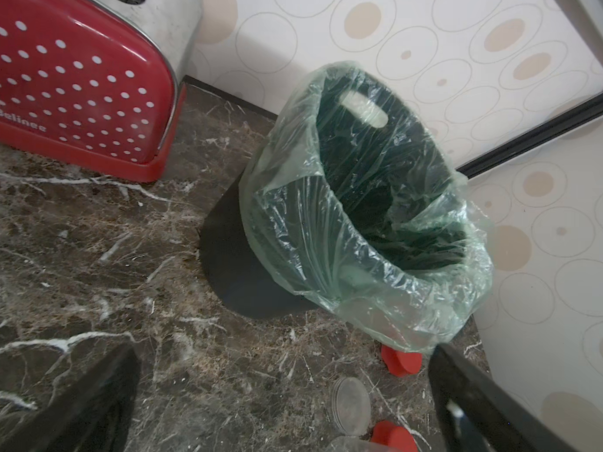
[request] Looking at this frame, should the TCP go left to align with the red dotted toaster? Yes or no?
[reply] yes
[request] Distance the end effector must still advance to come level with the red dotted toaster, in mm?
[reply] 179
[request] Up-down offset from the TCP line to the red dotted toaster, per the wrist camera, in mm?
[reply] up by 90
